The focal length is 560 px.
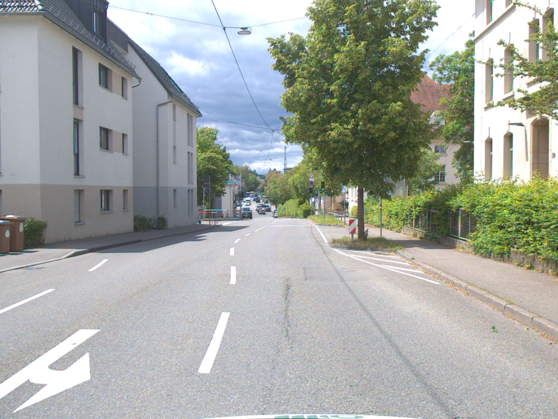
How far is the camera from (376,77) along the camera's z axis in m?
20.8

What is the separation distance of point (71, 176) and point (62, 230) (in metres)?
2.23

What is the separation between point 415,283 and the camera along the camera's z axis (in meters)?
11.2

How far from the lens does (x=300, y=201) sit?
76097 mm

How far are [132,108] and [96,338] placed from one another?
26405mm

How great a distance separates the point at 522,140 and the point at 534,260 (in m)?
12.2

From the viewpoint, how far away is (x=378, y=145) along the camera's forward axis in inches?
820

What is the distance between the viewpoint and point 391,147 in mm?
20679

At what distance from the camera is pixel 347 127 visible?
20.0m

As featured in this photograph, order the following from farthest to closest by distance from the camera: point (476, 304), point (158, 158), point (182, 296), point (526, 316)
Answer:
point (158, 158), point (182, 296), point (476, 304), point (526, 316)

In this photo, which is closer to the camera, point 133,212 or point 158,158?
point 133,212

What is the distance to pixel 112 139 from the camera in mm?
28298

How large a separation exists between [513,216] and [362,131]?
770cm

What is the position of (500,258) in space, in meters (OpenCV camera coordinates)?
(5.65, 1.20, 14.27)

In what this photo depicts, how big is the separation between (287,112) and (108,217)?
1155cm

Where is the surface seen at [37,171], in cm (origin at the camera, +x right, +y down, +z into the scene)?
(-873, -130, 2054)

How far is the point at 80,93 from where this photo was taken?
80.4 feet

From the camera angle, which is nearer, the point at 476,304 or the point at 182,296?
the point at 476,304

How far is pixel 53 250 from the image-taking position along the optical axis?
17.7 m

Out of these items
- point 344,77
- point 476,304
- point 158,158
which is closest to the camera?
point 476,304

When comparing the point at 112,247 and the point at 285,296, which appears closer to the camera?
the point at 285,296

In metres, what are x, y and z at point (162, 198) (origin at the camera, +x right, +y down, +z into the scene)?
(-7.74, -0.68, 37.62)

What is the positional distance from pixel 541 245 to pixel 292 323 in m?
6.80
